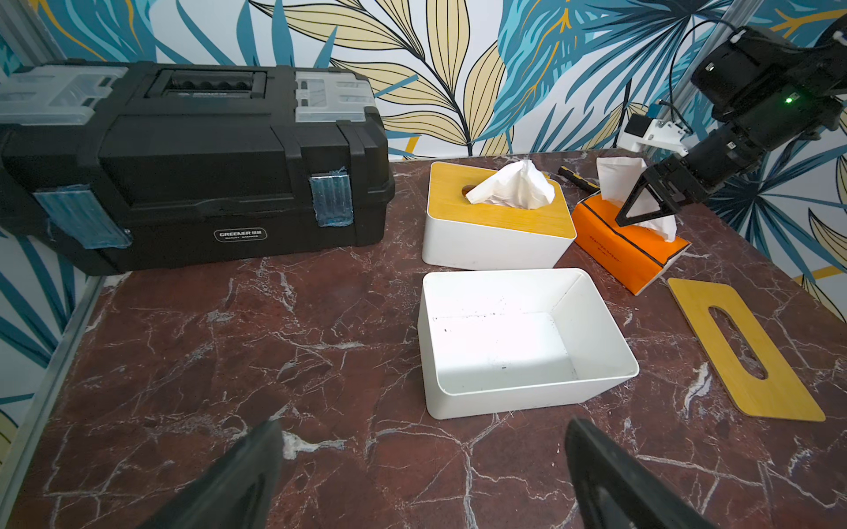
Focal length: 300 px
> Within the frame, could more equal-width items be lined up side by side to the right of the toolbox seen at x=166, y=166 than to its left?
yes
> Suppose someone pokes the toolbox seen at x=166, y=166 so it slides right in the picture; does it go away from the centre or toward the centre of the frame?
toward the centre
